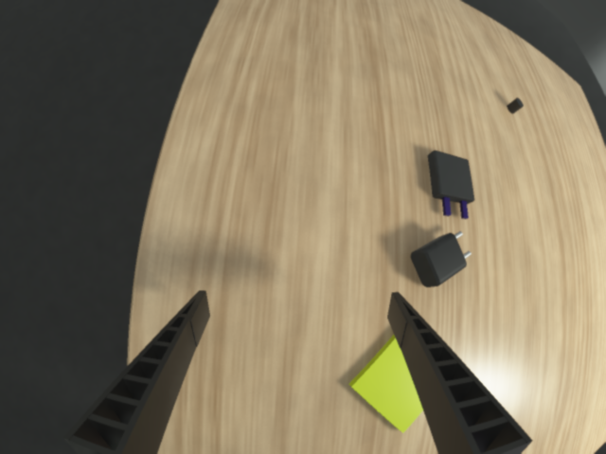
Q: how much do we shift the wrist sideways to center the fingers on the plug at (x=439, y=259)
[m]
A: 0.107 metres to the right or so.
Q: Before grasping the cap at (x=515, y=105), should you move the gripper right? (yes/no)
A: Yes
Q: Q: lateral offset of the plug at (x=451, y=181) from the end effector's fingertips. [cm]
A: About 13.7 centimetres to the right, I think.
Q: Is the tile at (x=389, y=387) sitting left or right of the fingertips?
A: Easy: right.
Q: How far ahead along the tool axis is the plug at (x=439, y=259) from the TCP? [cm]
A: Roughly 4.9 centimetres ahead of the tips.
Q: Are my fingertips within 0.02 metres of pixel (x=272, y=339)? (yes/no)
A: No
